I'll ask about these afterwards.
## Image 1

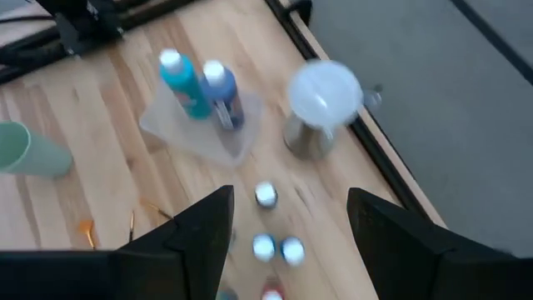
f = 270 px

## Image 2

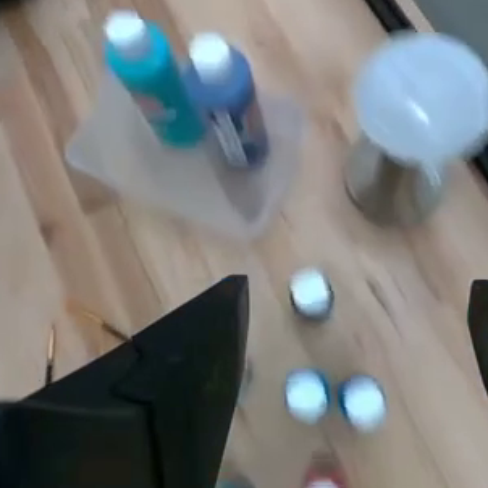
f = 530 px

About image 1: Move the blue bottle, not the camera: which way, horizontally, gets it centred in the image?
right

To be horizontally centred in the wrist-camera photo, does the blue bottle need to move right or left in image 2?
right

